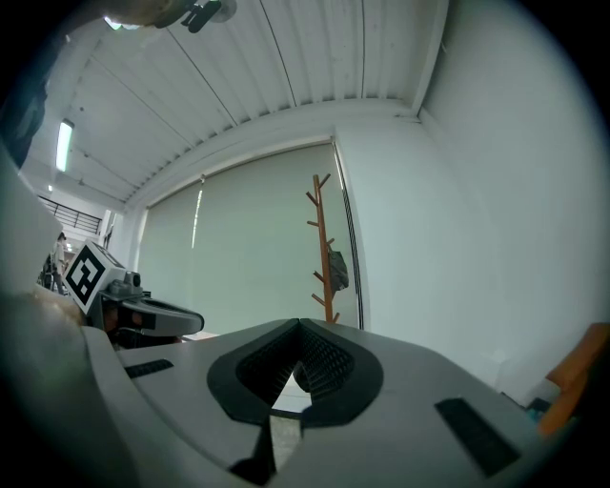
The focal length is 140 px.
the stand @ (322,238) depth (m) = 0.67
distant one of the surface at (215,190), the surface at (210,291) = surface at (215,190)
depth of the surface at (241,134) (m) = 1.30
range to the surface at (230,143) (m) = 1.34
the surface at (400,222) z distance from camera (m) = 0.86
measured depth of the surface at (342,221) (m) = 1.18
